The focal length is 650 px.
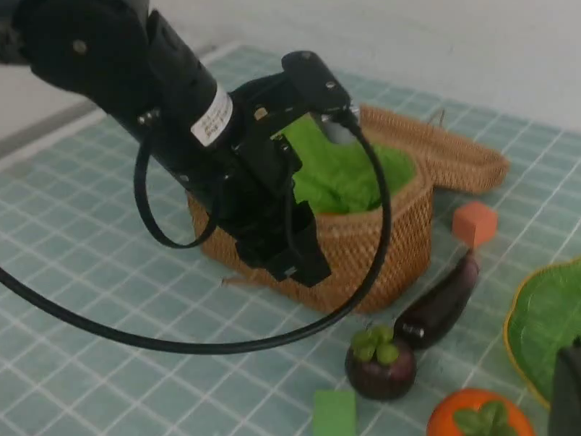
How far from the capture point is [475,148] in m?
0.786

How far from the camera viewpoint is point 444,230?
2.506 ft

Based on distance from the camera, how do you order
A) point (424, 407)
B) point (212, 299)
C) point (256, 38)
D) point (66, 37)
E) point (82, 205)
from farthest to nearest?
1. point (256, 38)
2. point (82, 205)
3. point (212, 299)
4. point (424, 407)
5. point (66, 37)

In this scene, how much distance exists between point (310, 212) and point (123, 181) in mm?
563

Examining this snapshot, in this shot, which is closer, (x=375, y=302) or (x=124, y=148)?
(x=375, y=302)

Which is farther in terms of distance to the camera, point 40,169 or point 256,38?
point 256,38

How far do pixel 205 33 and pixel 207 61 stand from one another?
118mm

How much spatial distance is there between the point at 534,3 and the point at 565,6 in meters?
0.041

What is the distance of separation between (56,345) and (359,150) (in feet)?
1.222

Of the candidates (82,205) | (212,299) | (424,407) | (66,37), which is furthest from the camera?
(82,205)

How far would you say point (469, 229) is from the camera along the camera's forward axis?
2.391 ft

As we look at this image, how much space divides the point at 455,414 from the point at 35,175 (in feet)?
2.350

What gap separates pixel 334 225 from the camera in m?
0.589

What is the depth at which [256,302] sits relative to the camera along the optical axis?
70.7cm

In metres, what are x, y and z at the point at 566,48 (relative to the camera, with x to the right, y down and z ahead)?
(0.362, -0.223, 0.841)

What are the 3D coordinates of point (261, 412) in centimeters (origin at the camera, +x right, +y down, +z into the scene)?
(-2.6, 17.5, 59.2)

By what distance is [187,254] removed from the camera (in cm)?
78.7

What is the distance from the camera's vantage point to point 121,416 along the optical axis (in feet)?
2.001

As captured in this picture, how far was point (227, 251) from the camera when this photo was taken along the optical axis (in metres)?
0.735

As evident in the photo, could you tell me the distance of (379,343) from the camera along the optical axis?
564mm

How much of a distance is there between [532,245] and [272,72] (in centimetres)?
59.3

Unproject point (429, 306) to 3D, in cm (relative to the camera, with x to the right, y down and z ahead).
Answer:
(13.3, 8.5, 61.8)

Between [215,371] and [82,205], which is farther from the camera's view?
[82,205]
